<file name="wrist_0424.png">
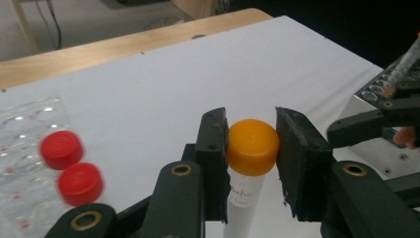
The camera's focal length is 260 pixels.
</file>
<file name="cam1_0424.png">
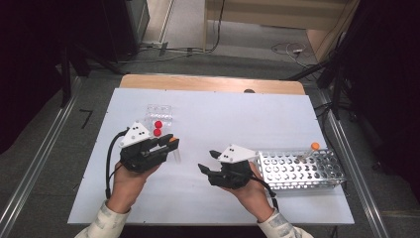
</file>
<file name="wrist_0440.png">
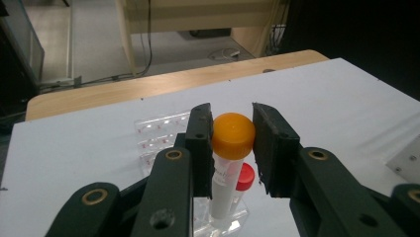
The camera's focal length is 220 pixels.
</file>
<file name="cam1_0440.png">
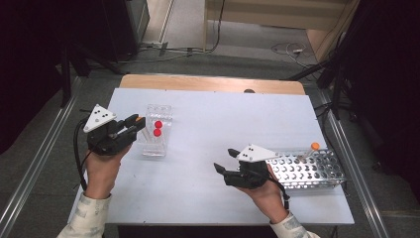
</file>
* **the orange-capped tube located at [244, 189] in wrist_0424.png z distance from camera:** 4.4 inches
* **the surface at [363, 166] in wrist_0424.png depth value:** 2.8 inches
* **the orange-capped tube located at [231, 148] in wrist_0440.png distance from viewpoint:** 3.8 inches
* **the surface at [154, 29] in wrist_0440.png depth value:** 57.6 inches
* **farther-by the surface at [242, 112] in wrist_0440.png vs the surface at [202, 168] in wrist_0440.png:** 13.3 inches
